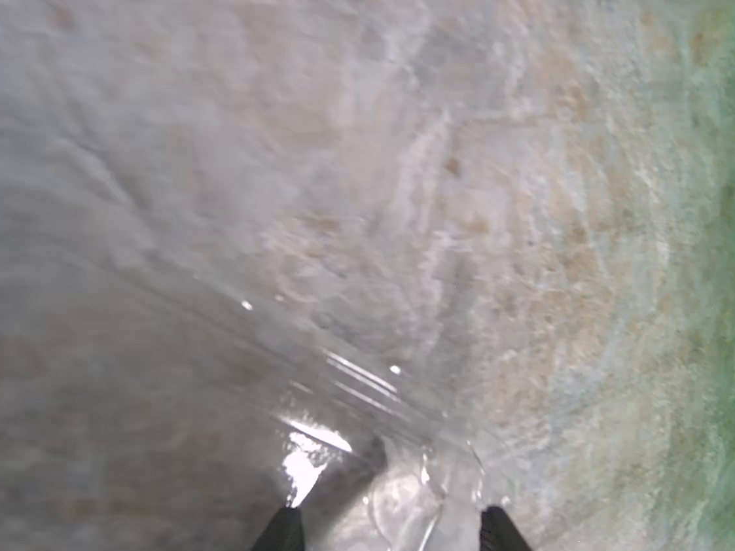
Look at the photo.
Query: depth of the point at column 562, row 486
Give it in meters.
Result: roughly 0.137 m
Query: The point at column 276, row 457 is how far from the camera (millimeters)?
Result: roughly 99 mm
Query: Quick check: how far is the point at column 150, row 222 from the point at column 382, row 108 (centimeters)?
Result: roughly 5.8 cm
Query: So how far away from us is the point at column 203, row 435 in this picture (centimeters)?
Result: roughly 9.3 cm
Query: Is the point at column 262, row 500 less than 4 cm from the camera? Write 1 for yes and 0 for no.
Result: 0
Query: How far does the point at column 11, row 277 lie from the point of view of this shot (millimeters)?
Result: roughly 80 mm
